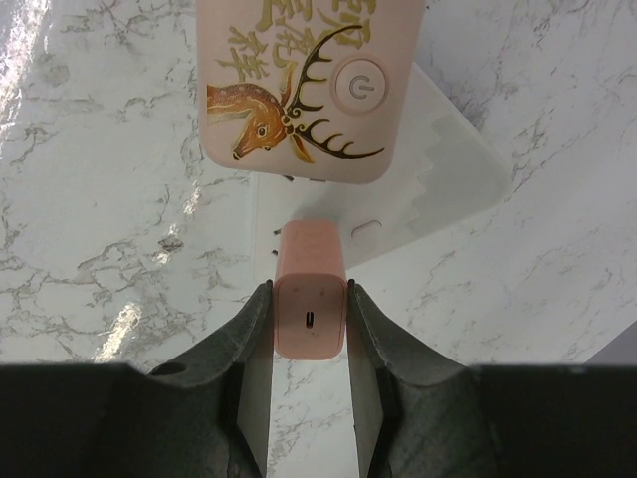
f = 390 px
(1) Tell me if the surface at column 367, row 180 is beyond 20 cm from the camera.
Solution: no
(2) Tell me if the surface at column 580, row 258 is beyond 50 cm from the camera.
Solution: no
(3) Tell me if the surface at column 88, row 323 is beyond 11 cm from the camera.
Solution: yes
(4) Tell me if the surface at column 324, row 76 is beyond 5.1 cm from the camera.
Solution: yes
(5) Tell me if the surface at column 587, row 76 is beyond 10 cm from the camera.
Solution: yes
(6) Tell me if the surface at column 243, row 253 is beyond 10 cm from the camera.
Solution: yes
